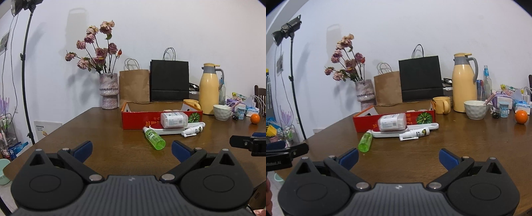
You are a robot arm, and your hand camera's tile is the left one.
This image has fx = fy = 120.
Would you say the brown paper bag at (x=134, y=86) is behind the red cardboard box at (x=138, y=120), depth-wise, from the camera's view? Yes
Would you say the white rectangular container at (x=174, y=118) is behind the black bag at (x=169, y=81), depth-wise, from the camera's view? No
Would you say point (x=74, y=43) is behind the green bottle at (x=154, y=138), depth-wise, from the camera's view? Yes
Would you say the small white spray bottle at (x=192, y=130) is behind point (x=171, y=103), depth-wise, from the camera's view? No
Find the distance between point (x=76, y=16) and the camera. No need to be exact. 76 centimetres
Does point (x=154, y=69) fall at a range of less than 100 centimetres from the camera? Yes
